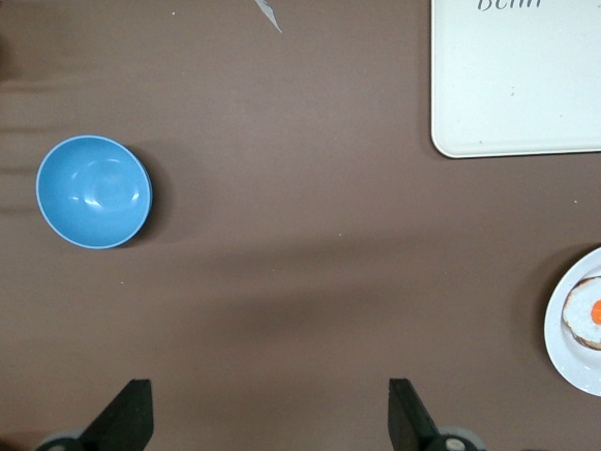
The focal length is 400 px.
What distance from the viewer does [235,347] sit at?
1.816 ft

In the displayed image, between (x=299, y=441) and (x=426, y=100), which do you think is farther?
(x=299, y=441)

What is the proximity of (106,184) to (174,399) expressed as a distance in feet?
1.028

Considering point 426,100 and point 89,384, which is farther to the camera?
point 89,384

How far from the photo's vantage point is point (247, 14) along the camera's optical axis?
0.496 metres

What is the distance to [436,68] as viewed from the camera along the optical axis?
0.510m

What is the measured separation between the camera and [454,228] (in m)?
0.540

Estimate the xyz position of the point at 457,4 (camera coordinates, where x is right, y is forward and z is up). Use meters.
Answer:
(0.195, 0.502, 0.274)

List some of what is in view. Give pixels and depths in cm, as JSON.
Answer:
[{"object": "round white plate", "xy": [582, 376], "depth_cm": 54.9}]

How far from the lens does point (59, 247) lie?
528 millimetres

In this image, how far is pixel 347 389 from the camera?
0.567m

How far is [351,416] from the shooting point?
573mm

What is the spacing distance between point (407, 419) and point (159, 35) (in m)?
0.520

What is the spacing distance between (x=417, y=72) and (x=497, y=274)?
0.291m

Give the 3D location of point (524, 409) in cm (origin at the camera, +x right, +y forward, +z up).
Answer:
(33.0, 57.9, -27.1)

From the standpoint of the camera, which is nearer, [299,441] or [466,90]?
[466,90]

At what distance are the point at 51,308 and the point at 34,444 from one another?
0.691 feet

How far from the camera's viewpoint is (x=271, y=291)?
1.785 ft
